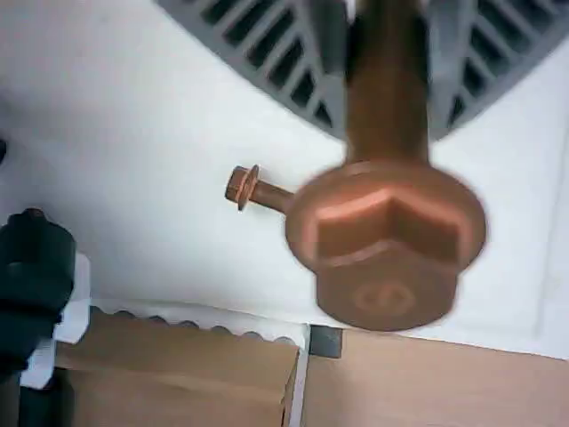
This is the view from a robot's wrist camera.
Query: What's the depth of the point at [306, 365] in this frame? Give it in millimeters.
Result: 313 millimeters
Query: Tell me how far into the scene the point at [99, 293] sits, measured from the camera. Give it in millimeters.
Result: 313 millimeters
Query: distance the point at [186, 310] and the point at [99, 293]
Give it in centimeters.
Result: 6.8 centimeters
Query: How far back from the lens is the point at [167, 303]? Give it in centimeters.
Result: 31.8 centimeters
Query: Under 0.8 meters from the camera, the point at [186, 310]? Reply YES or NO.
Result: YES
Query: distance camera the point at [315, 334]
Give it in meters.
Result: 0.321 meters
